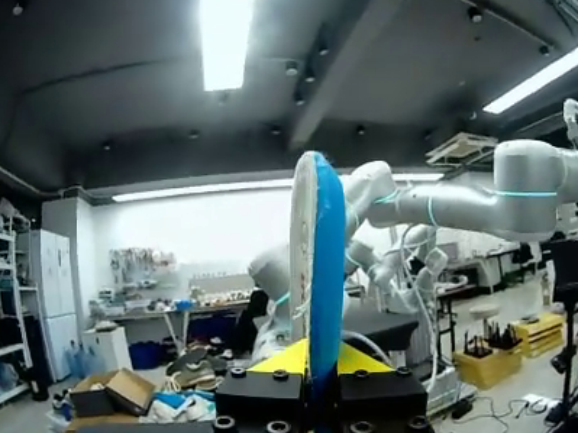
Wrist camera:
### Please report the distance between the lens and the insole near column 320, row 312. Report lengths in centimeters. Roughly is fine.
about 9 cm

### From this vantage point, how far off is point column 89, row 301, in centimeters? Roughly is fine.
about 378 cm

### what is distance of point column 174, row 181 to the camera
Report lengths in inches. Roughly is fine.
about 173 in

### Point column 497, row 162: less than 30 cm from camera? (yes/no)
no

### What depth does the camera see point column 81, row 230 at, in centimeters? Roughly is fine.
about 395 cm

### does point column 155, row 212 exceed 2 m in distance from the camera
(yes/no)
yes

